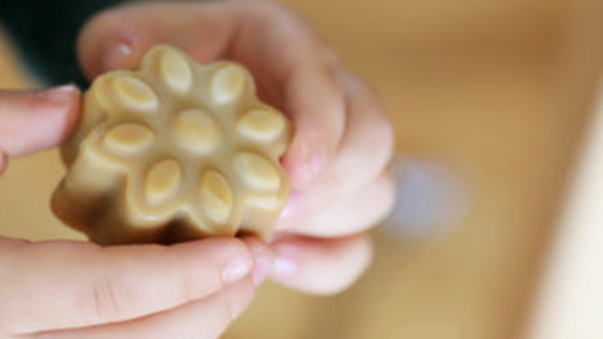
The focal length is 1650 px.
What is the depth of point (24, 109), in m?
0.351
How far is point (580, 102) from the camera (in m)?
0.449
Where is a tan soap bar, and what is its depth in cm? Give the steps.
Position in the image: (173, 155)
Opposite edges: (66, 173), (288, 136)
Size in the image = sqrt((288 - 66)^2 + (173 - 136)^2) = 225 px
Physical size: about 4.9 cm
Distance = focal length * physical size / size in the image = 1650 * 4.9 / 225 = 35.9 cm
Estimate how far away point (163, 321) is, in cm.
34.6
